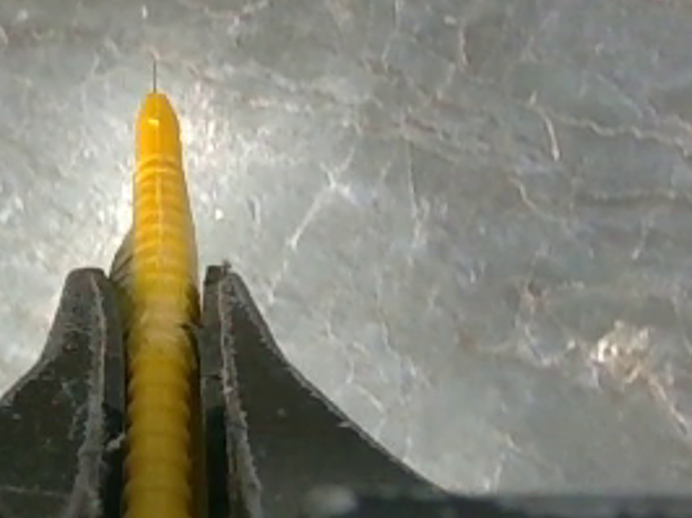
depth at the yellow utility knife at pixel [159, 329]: 0.13 m
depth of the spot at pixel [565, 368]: 0.28 m
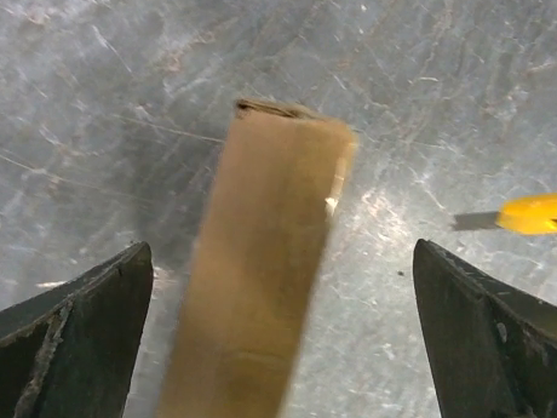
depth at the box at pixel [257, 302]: 0.12 m
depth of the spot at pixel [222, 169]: 0.12 m
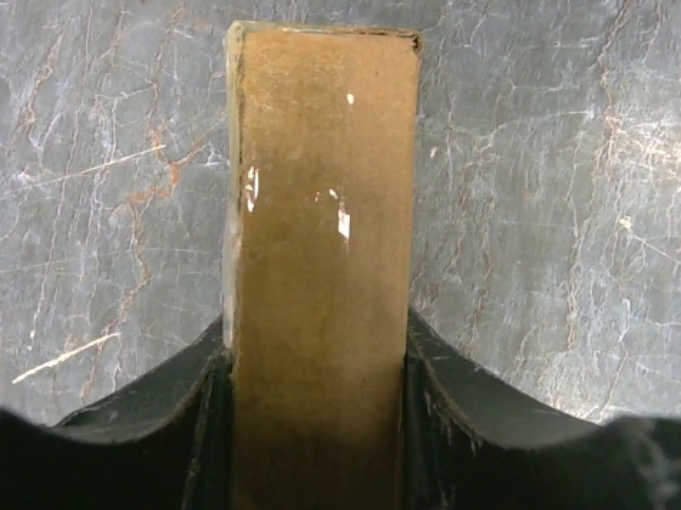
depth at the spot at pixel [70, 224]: 0.26 m
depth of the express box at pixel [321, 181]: 0.10 m
